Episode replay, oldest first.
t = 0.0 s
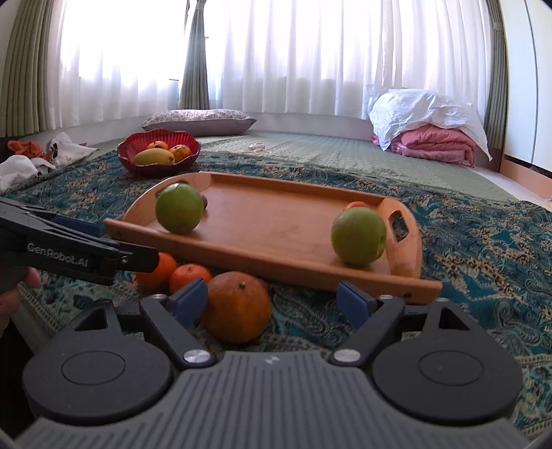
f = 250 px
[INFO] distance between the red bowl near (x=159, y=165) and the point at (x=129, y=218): 269 millimetres.
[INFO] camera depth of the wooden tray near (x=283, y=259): 222 millimetres.
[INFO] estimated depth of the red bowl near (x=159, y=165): 521 millimetres.
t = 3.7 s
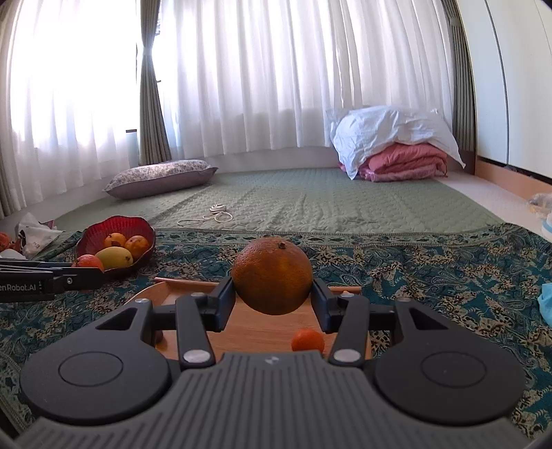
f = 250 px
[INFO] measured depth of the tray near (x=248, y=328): 349 millimetres.
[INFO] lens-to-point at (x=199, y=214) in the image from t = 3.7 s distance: 930 millimetres.
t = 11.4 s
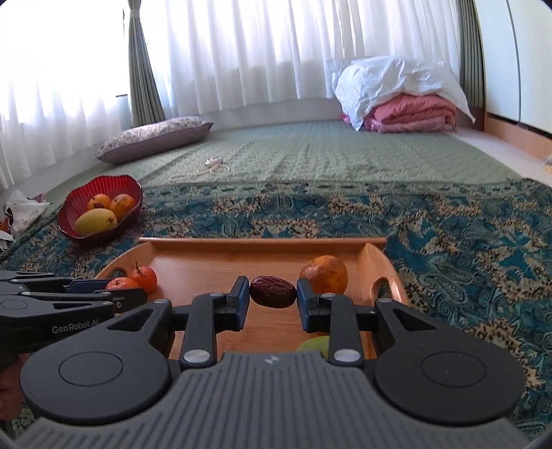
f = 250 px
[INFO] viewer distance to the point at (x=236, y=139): 1233 millimetres.
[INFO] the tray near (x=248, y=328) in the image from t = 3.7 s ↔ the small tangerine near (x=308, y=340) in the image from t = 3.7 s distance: 107 millimetres.
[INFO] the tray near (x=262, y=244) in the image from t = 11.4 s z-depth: 344 millimetres.
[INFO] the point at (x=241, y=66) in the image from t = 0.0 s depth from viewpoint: 1626 millimetres.
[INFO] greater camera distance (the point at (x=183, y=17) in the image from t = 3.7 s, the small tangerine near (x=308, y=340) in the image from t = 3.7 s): The point at (x=183, y=17) in the image from t = 3.7 s.
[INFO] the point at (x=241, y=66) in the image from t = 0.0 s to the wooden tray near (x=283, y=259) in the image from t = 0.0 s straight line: 1828 millimetres.
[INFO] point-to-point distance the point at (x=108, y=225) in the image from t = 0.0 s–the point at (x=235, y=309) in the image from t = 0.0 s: 220 millimetres.
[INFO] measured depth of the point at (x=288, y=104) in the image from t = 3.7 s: 1552 millimetres.
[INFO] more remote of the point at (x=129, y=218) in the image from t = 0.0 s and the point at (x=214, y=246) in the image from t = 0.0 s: The point at (x=129, y=218) in the image from t = 0.0 s.
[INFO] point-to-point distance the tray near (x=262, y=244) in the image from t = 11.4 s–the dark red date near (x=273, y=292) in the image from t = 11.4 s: 217 millimetres.
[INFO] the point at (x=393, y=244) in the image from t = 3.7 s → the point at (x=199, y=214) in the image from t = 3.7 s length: 670 millimetres.
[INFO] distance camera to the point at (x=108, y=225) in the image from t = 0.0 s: 270 millimetres.
